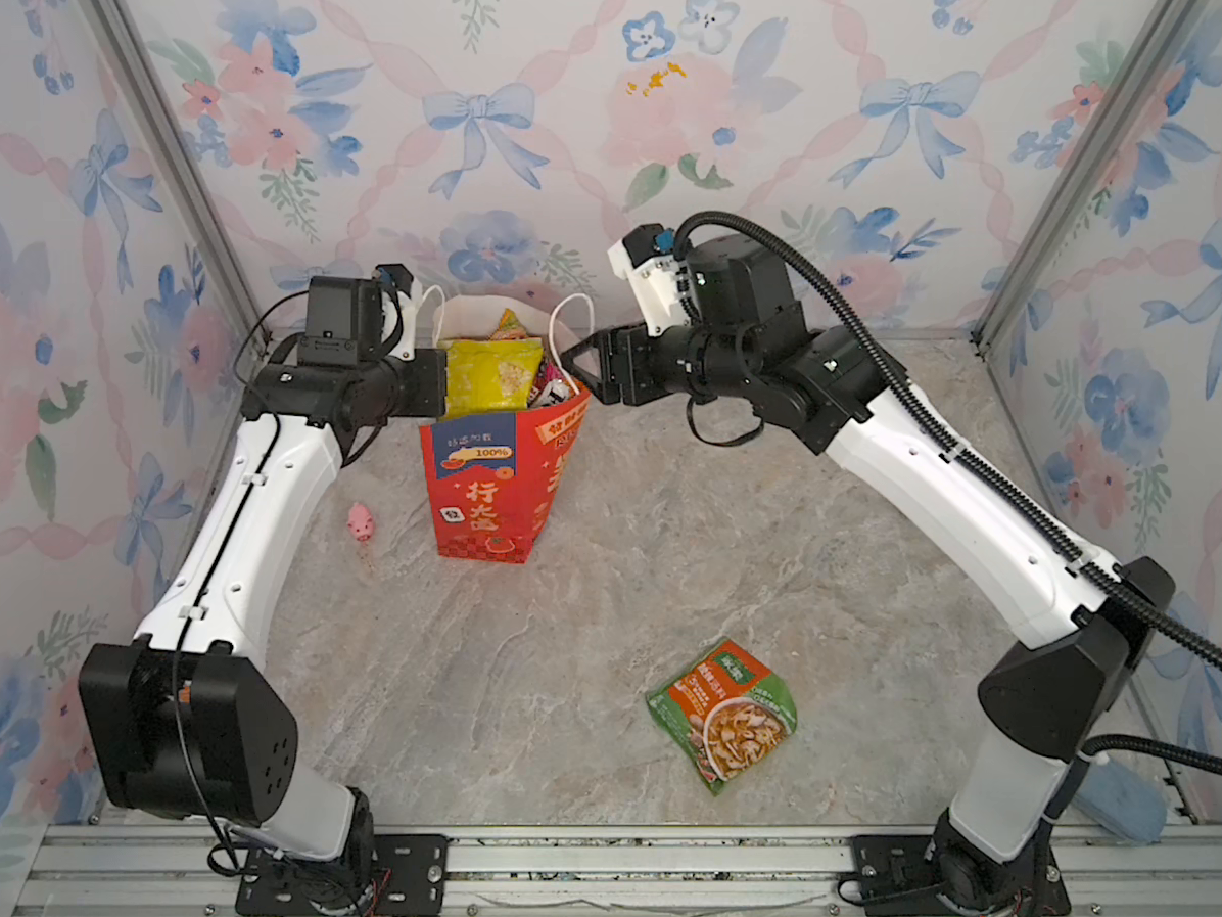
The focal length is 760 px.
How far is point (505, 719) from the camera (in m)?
0.857
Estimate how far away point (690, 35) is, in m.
0.915
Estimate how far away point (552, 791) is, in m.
0.809
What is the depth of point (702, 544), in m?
0.997
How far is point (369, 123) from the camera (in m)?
0.994
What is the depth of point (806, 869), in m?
0.768
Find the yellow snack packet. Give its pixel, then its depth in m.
(483, 376), 0.865 m
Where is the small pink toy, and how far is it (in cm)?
(361, 521), 98.7 cm
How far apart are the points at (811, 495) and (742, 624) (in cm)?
22.4
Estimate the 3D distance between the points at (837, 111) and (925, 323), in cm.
43.7
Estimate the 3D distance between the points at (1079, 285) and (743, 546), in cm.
59.7
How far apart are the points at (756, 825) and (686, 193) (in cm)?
78.7
